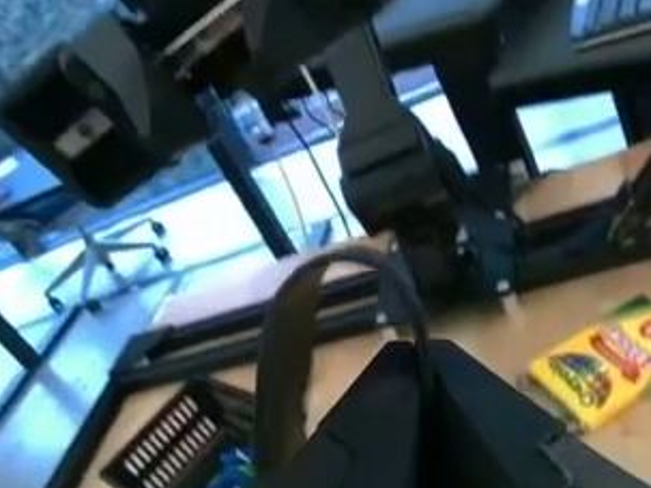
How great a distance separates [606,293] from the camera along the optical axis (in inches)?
20.35

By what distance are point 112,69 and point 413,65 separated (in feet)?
1.99

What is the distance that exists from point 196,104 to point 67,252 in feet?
12.25

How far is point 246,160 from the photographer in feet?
7.92

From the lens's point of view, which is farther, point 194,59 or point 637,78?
point 637,78

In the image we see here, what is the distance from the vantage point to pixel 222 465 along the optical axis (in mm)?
575

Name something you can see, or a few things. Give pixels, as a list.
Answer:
- thin tan rubber band (299, 323)

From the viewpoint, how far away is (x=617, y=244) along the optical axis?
52.3 cm

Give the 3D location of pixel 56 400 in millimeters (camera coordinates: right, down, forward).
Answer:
(-1020, 597, 2668)

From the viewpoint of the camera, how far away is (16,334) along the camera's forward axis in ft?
9.86

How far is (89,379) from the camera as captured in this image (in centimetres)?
268.0

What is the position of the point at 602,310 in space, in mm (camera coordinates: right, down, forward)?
(205, 49, 505)

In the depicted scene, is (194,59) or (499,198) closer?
(194,59)

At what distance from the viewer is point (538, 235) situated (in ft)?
1.89

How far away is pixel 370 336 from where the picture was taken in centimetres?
61.5

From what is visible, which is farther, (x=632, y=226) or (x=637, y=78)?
(x=637, y=78)

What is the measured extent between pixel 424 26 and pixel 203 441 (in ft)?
1.67

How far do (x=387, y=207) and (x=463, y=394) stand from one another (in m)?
0.45
